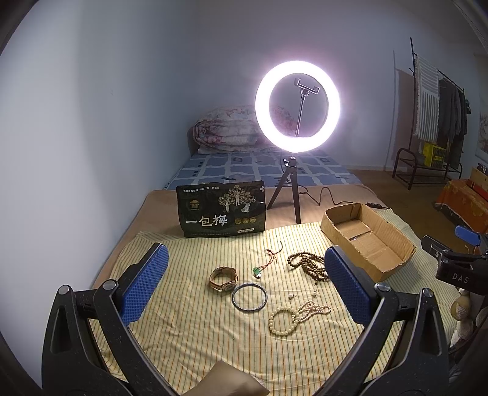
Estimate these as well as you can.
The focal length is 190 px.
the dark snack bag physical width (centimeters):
14.9
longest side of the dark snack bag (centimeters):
23.5
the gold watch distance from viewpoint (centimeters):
38.2
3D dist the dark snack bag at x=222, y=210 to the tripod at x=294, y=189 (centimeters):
22.7
